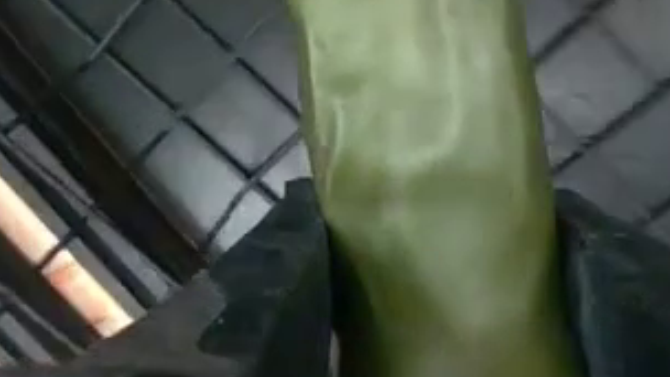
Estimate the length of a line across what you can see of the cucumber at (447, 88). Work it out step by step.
Actual span ≈ 2.8 cm
Edge pixels: (304, 105), (532, 79)
Apparent span = √((532 - 304)² + (105 - 79)²) = 229 px
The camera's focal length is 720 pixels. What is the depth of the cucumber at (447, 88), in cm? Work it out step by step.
Depth = focal length · actual span / apparent span = 720 · 2.8 / 229 = 8.8 cm
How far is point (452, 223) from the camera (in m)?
0.084
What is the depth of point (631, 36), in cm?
17.7
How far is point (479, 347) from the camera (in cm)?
8.3
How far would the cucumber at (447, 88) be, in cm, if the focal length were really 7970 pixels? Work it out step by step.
Depth = focal length · actual span / apparent span = 7970 · 2.8 / 229 = 97.4 cm
